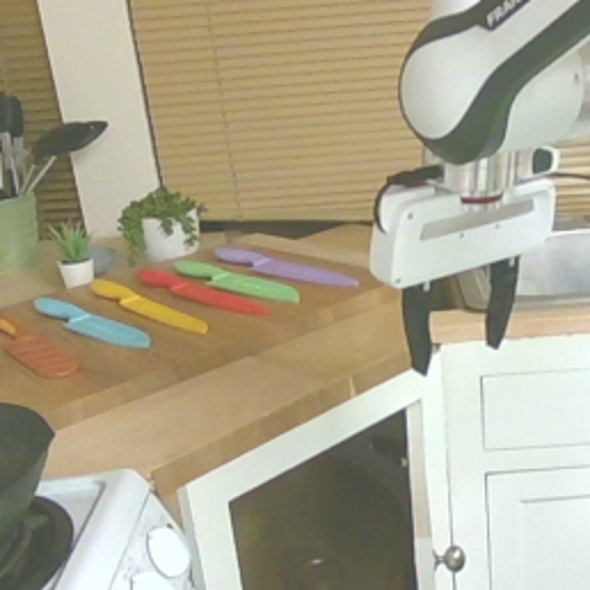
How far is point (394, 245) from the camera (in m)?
0.76
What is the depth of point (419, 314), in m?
0.82
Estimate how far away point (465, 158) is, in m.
0.65
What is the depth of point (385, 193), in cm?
75.5
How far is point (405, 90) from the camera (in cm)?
64.7
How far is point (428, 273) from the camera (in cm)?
79.8
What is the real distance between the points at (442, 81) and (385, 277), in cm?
20.5
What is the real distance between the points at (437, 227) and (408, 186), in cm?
4.5
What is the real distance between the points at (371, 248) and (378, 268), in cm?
1.9
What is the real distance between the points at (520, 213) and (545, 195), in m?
0.03
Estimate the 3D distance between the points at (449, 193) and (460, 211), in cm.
2.2
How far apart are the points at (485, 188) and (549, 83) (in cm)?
14.3
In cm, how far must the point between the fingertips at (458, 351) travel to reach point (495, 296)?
6.4
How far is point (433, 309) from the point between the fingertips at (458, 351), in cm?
7.4
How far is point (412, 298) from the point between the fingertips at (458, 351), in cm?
9.2
